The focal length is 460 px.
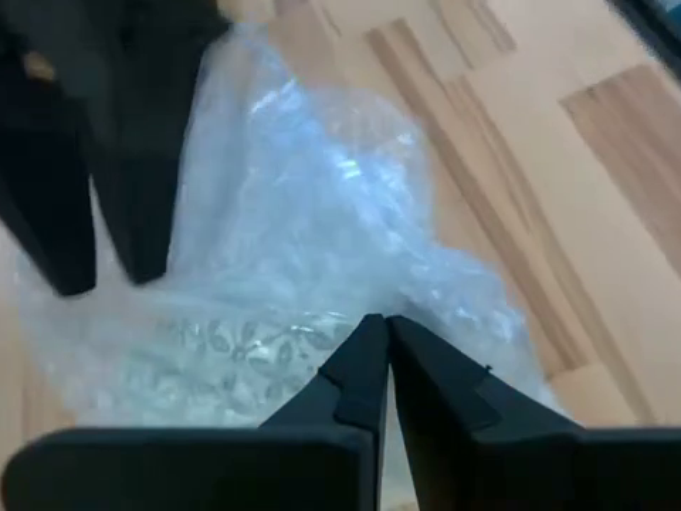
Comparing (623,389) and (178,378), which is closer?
(623,389)

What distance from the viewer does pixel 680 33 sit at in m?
0.220

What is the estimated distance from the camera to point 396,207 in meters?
0.222

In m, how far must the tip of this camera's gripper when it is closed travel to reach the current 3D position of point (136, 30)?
0.098

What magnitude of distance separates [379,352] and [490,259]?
0.138 metres

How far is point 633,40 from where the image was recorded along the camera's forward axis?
8.90 inches

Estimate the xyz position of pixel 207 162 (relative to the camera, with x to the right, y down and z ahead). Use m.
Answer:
(-0.072, -0.051, 0.253)

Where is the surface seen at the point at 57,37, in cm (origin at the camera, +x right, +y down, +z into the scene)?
(-6.4, -4.9, 10.5)

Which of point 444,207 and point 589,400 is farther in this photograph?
point 444,207

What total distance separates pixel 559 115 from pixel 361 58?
0.112 m

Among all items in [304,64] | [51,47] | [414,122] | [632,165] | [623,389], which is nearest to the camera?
[51,47]

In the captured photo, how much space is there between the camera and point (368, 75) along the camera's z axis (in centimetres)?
25.6

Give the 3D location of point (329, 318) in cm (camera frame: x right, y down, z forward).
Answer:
(-0.5, 2.9, 21.0)

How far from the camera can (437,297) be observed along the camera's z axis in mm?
199

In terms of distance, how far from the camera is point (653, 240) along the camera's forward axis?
0.629 ft

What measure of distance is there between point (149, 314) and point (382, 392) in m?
0.194

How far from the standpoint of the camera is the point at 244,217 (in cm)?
23.7

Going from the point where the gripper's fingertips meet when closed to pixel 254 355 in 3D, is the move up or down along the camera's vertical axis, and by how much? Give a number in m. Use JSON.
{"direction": "down", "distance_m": 0.026}

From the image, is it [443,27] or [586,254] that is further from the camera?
[443,27]

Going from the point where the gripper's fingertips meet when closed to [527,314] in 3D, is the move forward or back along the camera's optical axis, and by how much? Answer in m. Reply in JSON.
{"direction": "forward", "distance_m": 0.084}

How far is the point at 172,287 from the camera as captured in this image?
0.234 m

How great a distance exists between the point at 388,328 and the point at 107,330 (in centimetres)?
19.4

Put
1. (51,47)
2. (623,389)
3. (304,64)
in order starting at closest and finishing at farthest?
(51,47), (623,389), (304,64)

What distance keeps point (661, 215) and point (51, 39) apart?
0.225 meters

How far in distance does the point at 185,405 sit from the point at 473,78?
0.715 ft

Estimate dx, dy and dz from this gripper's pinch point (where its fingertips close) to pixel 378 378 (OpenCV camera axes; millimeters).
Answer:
(-7, -1, -37)

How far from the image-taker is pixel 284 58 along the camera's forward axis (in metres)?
0.275
